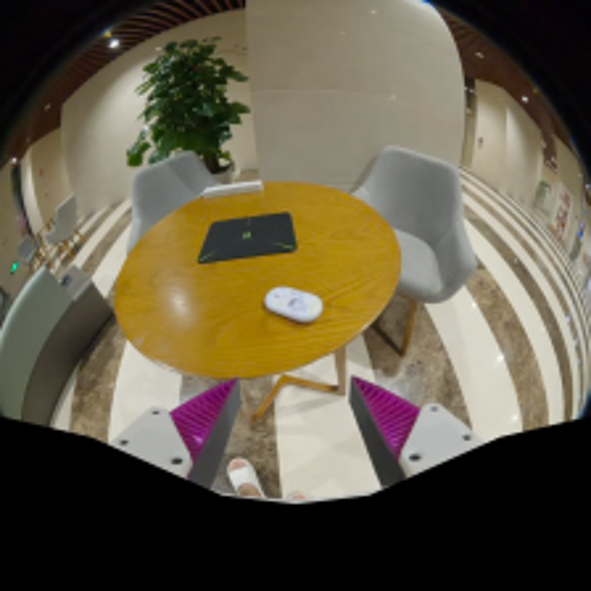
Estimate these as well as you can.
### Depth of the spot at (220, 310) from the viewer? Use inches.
Roughly 17.3 in from the viewpoint.

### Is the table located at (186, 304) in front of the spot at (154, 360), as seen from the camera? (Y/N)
N

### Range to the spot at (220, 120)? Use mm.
Estimated at 1255 mm.

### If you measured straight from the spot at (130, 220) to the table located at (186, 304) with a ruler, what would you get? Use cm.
Roughly 339.0 cm in a straight line.

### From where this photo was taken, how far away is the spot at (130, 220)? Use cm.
It's about 268.9 cm away.

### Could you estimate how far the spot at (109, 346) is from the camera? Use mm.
1265 mm from the camera.

